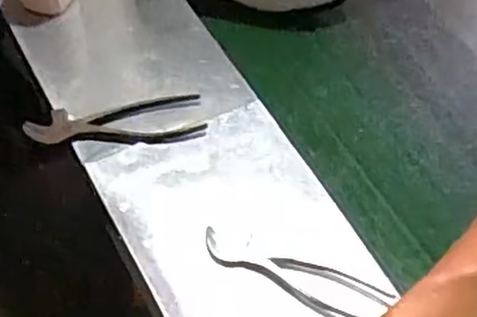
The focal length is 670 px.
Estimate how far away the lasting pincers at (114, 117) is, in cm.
74.5
